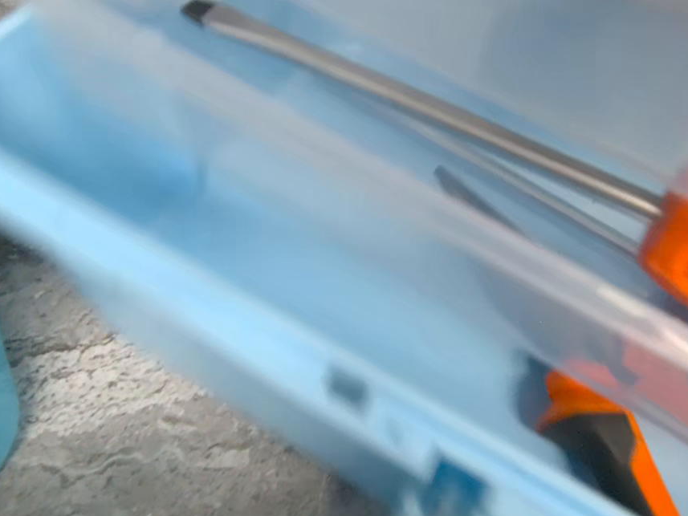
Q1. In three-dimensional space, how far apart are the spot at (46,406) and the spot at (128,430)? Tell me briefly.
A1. I get 0.022 m.

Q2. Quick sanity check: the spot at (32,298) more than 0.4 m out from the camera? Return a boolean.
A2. False

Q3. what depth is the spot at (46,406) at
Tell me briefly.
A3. About 0.151 m.

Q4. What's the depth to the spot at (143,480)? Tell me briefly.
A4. Close to 0.144 m.

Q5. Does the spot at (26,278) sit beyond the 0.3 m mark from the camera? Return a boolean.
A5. False

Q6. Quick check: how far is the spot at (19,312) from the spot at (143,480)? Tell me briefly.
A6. approx 0.058 m

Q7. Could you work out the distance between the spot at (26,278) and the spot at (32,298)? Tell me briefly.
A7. The distance is about 0.006 m.

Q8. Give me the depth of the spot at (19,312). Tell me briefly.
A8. It's about 0.162 m away.

